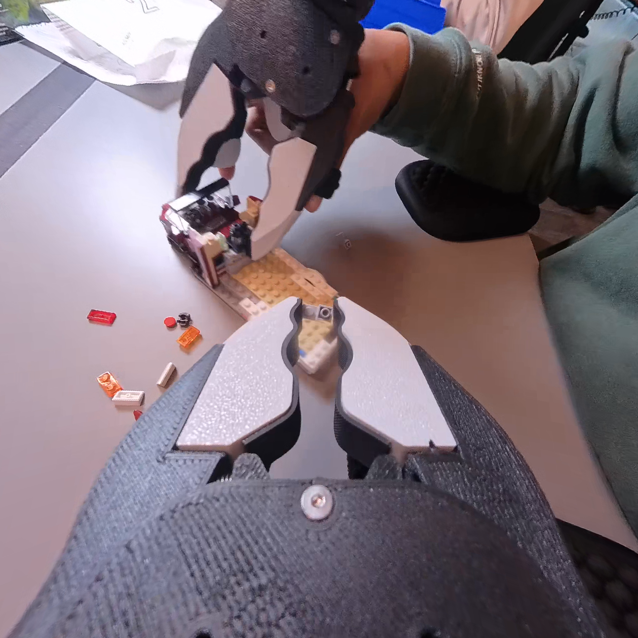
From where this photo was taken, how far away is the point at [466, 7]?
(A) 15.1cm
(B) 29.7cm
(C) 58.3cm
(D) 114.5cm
C
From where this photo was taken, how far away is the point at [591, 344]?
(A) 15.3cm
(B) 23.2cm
B
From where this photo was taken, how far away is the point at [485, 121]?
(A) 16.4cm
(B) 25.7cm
B
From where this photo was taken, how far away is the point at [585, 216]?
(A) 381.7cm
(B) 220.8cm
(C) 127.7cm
C
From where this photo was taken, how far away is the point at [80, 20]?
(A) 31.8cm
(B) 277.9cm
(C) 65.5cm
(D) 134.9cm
A
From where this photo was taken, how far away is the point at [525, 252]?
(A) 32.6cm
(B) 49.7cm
A
